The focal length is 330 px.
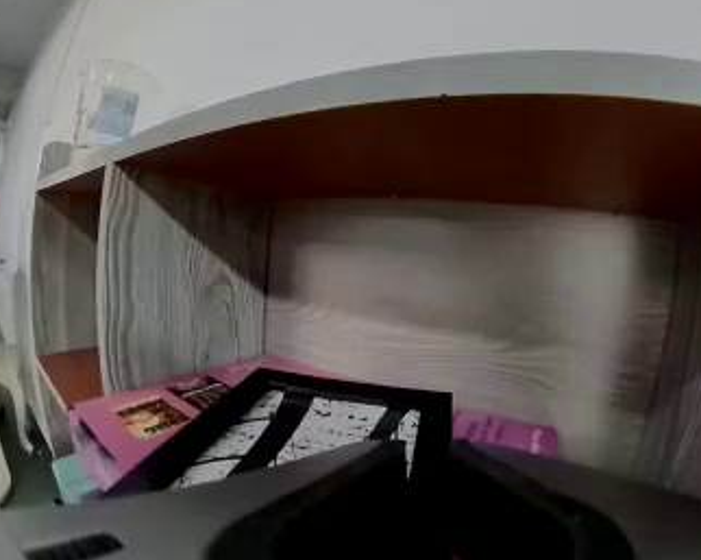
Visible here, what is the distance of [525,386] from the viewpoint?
0.17 meters

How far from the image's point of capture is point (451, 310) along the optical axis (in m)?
0.20

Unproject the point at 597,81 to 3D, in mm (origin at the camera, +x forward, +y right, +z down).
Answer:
(52, 52, -45)

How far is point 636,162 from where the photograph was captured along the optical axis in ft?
0.25

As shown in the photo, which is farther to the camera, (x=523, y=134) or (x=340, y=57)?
(x=340, y=57)

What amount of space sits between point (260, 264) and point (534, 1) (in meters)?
0.29

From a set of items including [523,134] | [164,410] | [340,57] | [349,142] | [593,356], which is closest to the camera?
[523,134]

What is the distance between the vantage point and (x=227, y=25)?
340 millimetres

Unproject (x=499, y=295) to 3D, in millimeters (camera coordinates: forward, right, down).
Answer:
(183, 89, 9)

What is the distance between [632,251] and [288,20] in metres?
0.36

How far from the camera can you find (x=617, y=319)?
0.14m

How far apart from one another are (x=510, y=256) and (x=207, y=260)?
0.683ft

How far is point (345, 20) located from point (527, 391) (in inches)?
12.76

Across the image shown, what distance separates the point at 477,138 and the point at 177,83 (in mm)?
455

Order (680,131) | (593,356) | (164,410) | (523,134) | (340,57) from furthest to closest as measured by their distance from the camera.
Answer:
(340,57) → (164,410) → (593,356) → (523,134) → (680,131)

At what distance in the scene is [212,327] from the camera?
249 millimetres

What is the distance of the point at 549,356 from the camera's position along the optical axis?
0.548 ft

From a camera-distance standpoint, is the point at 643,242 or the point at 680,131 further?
the point at 643,242

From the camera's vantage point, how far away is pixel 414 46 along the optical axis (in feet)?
0.69

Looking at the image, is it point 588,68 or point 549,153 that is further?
point 549,153

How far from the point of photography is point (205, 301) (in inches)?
9.55

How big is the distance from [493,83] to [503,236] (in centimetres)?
13.1

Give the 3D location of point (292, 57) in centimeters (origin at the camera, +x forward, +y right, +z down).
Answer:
(27.6, -6.0, -20.4)
